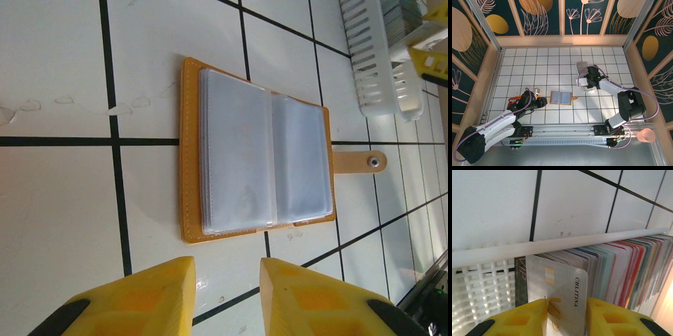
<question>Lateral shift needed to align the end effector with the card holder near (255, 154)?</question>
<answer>Best guess: 2.0 cm right.</answer>
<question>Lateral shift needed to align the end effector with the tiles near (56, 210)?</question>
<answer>Best guess: 7.1 cm left.</answer>
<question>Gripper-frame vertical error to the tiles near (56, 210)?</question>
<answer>Estimate: 0.6 cm up.</answer>
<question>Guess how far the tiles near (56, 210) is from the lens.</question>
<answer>Approximately 11.5 cm.</answer>
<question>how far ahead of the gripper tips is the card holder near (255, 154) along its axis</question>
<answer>Close to 10.1 cm.</answer>
